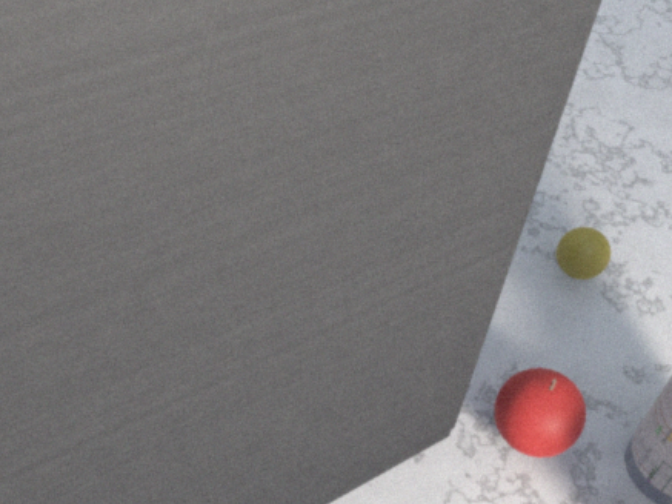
1. Give me the depth of the spot at pixel <537, 357>.
0.635 metres
2. The ball at pixel <583, 252> vs the spot at pixel <454, 357>: is the first one farther from the camera?
Yes
3. How far apart are the ball at pixel <583, 252> and the spot at pixel <512, 324> in real space, point to point?
0.080 metres
4. What is the distance between the camera and the spot at pixel <512, 324>?
0.656 metres
5. Which is nearer in depth, the spot at pixel <474, 323> or the spot at pixel <34, 206>?
The spot at pixel <34, 206>
6. Please estimate how far the spot at pixel <474, 323> lies from the spot at pixel <405, 391>.
0.056 metres
7. Estimate the true distance between the spot at pixel <34, 206> and the spot at pixel <454, 357>.
0.301 metres
